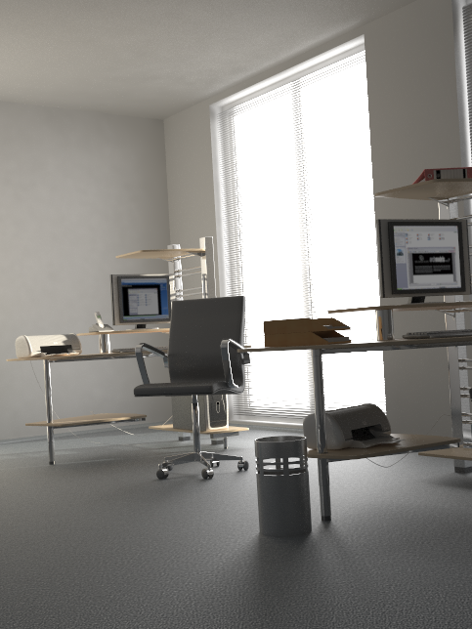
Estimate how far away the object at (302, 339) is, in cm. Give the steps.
Edges: (265, 340), (347, 337)
True size ≈ 36.1 cm
Apparent size = √((347 - 265)² + (340 - 337)²) = 82 px
Focal length ≈ 870 px
Distance = focal length · true size / apparent size = 870 · 36.1 / 82 = 383.0 cm
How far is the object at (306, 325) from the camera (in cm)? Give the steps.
Edges: (264, 328), (347, 325)
True size ≈ 36.6 cm
Apparent size = √((347 - 264)² + (328 - 325)²) = 83 px
Distance = focal length · true size / apparent size = 870 · 36.6 / 83 = 383.6 cm
